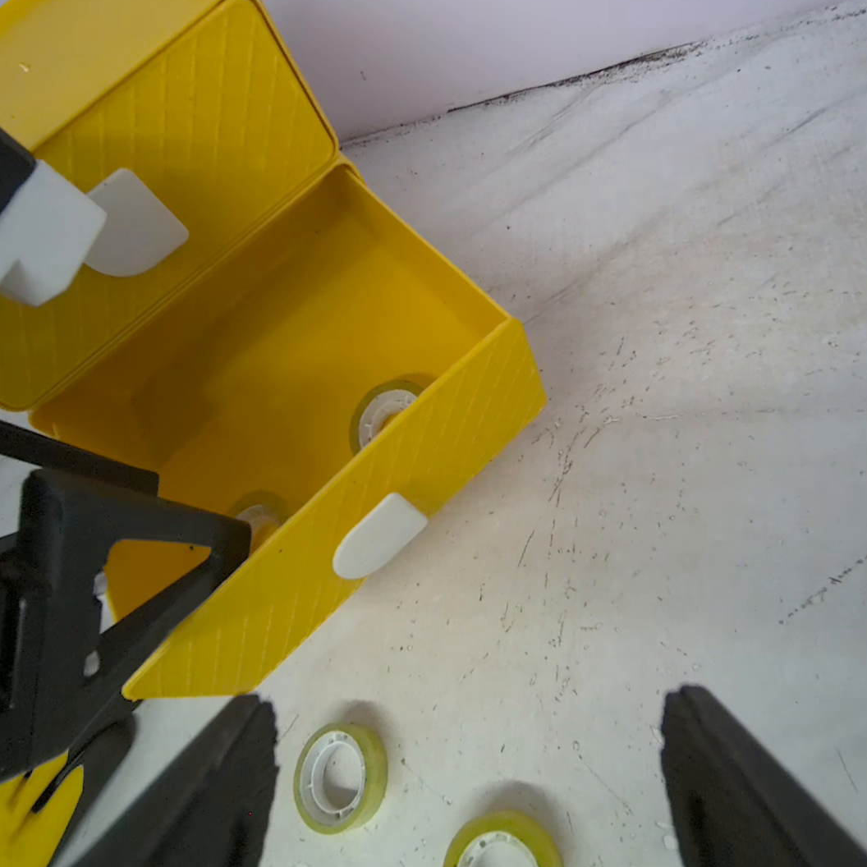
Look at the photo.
- Can you tell me how I should move the hand, sideways, vertically and forward or back, to get to the yellow tape roll @ x=332, y=814? (Unit: centimetres) Answer in JSON. Use signs: + is left and down and forward.
- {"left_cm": 6.3, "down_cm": 19.2, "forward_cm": 9.0}
